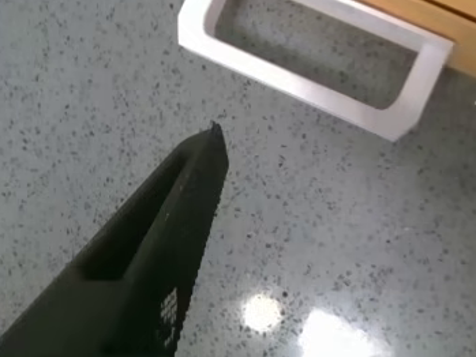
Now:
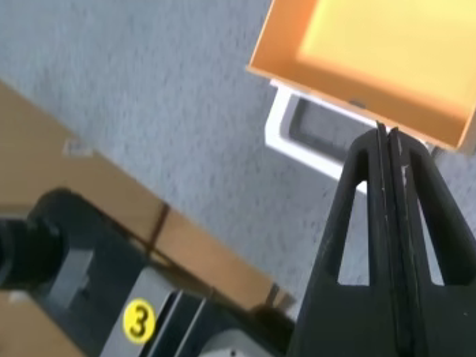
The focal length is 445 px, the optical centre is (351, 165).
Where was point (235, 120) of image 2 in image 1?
[25, 266]
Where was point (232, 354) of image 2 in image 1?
out of view
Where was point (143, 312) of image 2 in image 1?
out of view
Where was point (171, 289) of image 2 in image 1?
out of view
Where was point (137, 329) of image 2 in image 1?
out of view
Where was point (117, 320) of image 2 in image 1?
out of view
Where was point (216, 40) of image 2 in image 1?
out of view
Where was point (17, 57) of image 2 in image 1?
out of view
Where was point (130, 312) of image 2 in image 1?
out of view
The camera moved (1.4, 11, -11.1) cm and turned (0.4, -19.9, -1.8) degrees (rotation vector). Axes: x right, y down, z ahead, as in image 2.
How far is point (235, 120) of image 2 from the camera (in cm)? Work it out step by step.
In image 1: (25, 266)
Lens distortion: small
Without the rotation = (25, 266) rotated by (-0.4, 19.9, 1.8) degrees = (218, 246)
Shift in y = 246 - 120 = 126 px
Pixels from centre = 246 - 165 = 81 px
Depth = (focal length × move down - pixels from centre × move ahead) / shift = (445 × 11 - 81 × (-11.1)) / 126 = (4895 - (-899.1)) / 126 = 5794.1 / 126 = 46.0 cm
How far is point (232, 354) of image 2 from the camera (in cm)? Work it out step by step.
In image 1: out of view, so can't triangulate
Estimated depth ≈ 47.1 cm
